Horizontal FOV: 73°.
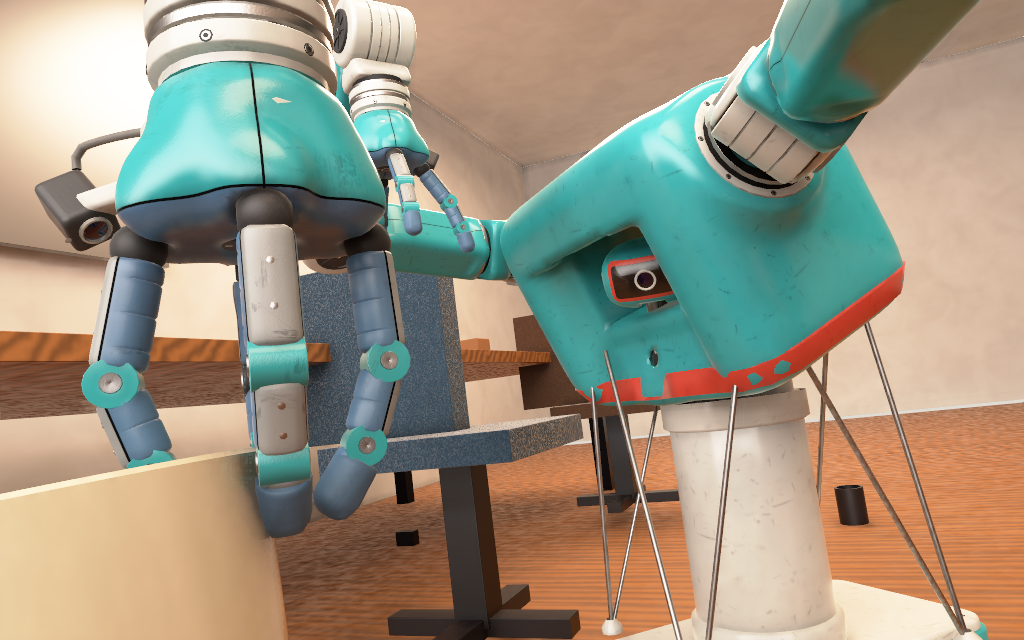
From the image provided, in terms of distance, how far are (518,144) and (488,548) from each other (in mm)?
6410

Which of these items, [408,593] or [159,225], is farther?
[408,593]

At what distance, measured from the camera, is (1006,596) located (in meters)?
1.511

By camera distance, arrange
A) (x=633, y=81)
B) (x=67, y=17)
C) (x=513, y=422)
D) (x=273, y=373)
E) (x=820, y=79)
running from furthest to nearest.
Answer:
(x=633, y=81) > (x=67, y=17) > (x=513, y=422) > (x=820, y=79) > (x=273, y=373)

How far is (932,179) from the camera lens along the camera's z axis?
6.559 meters

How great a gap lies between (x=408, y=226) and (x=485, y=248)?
0.410m

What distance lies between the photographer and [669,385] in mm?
792

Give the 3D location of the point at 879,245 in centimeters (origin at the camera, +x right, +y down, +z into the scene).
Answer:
(37.1, -7.5, 70.1)

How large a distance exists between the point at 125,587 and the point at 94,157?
3.392 metres

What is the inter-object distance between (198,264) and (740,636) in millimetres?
3375

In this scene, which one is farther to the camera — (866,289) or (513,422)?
(513,422)

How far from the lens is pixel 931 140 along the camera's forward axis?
6.581 metres

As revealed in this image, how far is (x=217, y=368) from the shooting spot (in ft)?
4.840

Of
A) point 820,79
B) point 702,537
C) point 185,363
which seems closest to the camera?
point 820,79

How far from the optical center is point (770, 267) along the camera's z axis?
644 millimetres

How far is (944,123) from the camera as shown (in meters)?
6.547

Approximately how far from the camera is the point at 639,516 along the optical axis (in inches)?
115.71

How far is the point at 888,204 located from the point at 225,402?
246.75 inches

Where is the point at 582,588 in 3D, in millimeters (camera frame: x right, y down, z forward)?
(200, 763, 1973)

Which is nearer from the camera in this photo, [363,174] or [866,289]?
[363,174]

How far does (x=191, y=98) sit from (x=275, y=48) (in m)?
0.031

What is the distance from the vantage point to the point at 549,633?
1426mm

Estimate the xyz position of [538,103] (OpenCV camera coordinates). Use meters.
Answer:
(0.247, -2.022, 6.488)
